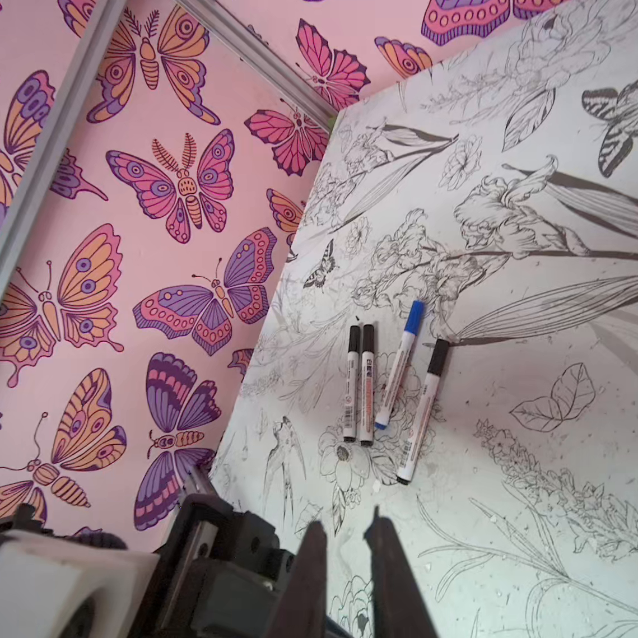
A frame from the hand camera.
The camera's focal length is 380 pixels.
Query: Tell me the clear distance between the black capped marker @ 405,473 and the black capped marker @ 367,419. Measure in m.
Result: 0.06
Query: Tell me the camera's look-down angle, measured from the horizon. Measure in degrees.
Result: 32
